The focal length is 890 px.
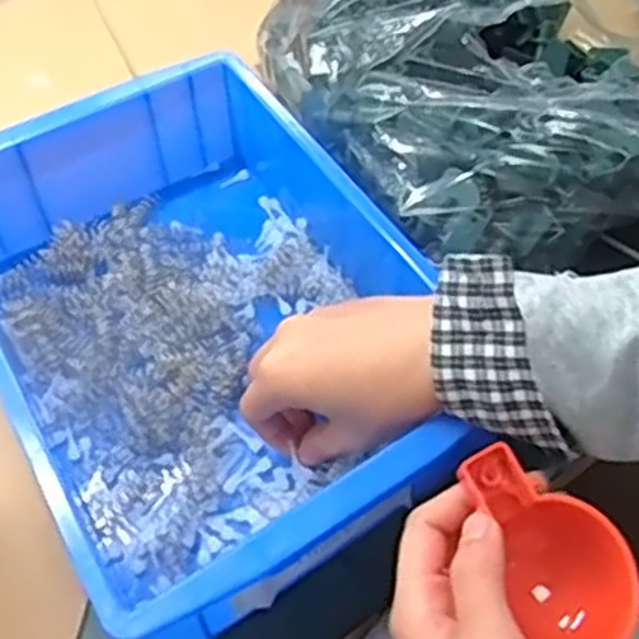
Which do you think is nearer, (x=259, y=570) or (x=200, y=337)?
(x=259, y=570)

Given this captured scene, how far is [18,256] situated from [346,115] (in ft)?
0.722

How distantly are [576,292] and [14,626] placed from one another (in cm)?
29.7

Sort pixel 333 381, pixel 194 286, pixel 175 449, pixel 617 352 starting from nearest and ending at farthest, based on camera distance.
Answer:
pixel 617 352, pixel 333 381, pixel 175 449, pixel 194 286

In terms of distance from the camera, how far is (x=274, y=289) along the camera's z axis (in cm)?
53.1

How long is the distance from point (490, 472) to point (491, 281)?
0.079 metres

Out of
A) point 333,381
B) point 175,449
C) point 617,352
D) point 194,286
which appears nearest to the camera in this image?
point 617,352

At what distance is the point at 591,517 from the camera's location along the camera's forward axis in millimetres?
357

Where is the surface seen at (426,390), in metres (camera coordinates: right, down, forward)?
(0.046, 0.029, 0.385)

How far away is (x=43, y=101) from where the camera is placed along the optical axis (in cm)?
68.0

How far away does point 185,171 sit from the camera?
587mm

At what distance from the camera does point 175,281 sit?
0.523m

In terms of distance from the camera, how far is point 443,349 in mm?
373

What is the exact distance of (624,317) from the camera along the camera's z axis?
14.61 inches

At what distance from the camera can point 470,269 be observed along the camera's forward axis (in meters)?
0.356

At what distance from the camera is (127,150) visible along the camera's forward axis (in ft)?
1.817

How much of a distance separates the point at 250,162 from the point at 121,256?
11.1cm

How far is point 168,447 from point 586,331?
0.224 meters

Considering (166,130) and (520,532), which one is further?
(166,130)

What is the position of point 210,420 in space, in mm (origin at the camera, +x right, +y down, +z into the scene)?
(-56, 51, 478)

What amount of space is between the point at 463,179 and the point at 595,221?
82 mm

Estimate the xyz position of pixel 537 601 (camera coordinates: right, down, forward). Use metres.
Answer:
(0.086, 0.109, 0.364)

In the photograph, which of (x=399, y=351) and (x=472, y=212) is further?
(x=472, y=212)
